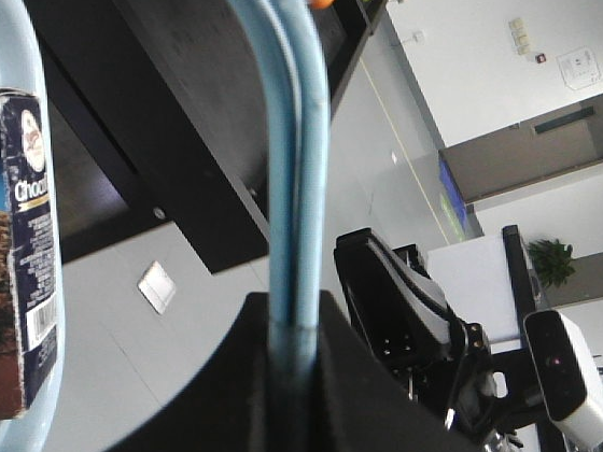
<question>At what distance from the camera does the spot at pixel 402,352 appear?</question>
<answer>Looks like 30.4 cm.</answer>
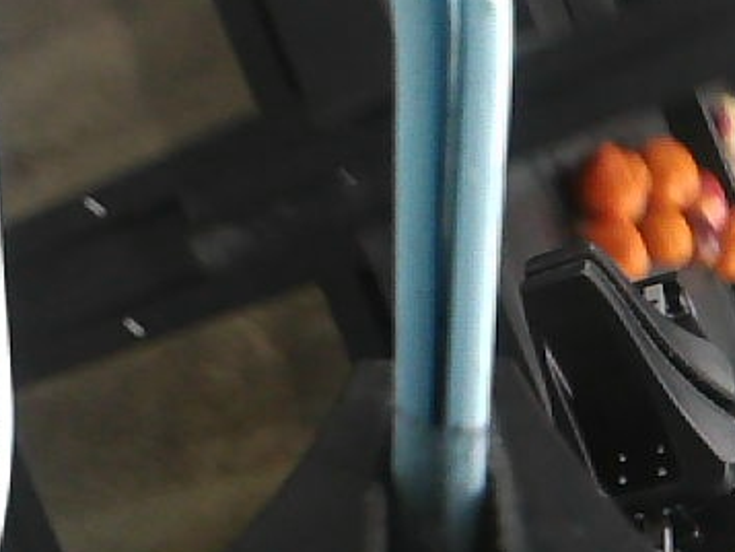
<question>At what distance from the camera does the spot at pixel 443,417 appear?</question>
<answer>Looks like 8.8 cm.</answer>
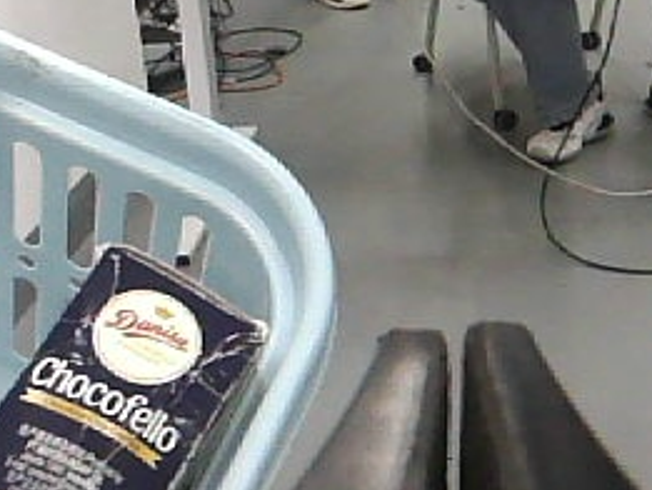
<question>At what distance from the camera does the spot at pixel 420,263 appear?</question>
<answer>Looks like 229.5 cm.</answer>
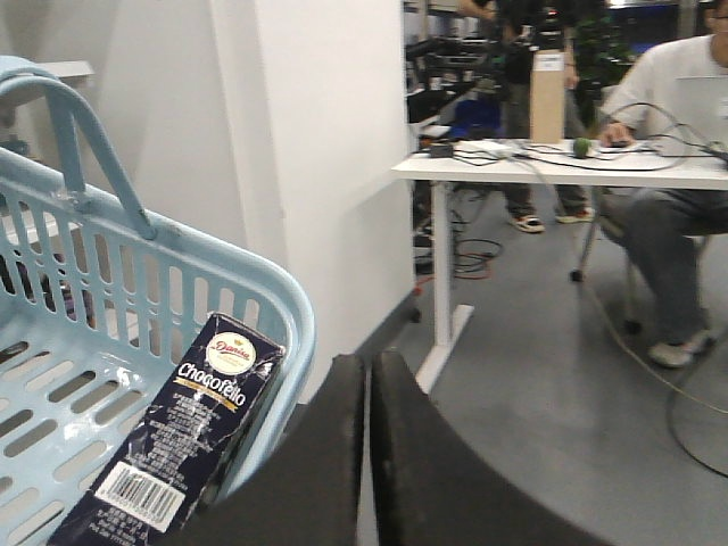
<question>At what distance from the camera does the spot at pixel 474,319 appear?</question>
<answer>Looks like 227.6 cm.</answer>
